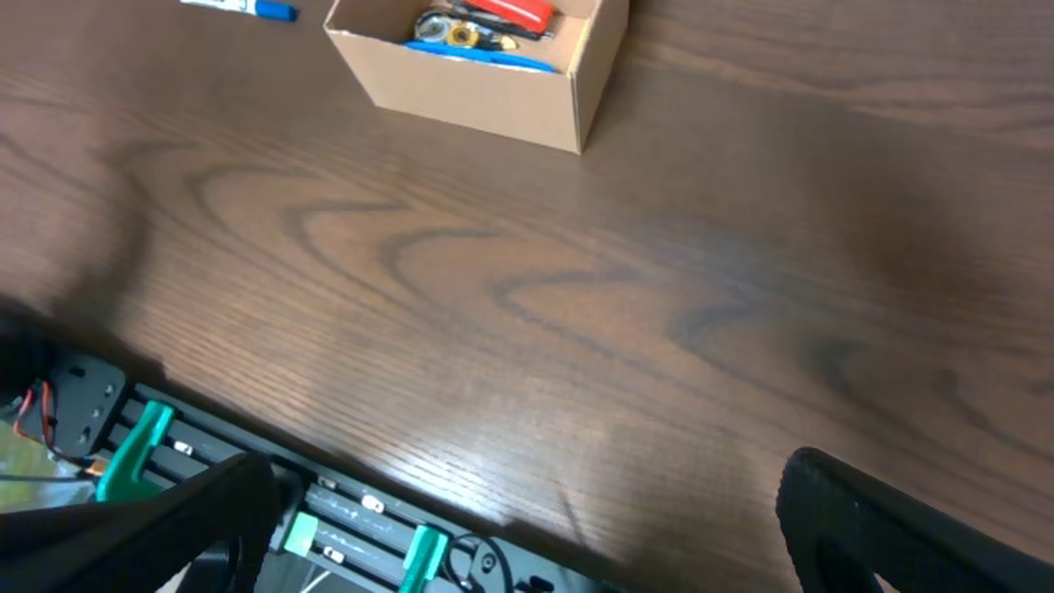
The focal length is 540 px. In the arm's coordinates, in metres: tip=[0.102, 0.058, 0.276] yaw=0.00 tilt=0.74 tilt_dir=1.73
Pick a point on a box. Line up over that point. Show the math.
Box: pixel (529, 106)
Spot straight below the gripper: (585, 468)
Error right in the image: about -0.031 m
Error up in the image: about 0.251 m
Image right, in the arm's axes = (cos(yaw), sin(yaw)) = (cos(0.00), sin(0.00)) = (1.000, 0.000)
Image up, in the arm's axes = (-sin(yaw), cos(yaw)) = (0.000, 1.000)
Move = error right * image right + error up * image up = -0.031 * (1.000, 0.000) + 0.251 * (0.000, 1.000) = (-0.031, 0.251) m
Target = tip + move = (0.102, 0.058) + (-0.031, 0.251) = (0.071, 0.309) m
Length of the move = sqrt((-0.031)^2 + 0.251^2) = 0.253 m
Lined up before the move (within 0.02 m)? 0.253 >= 0.02, so no
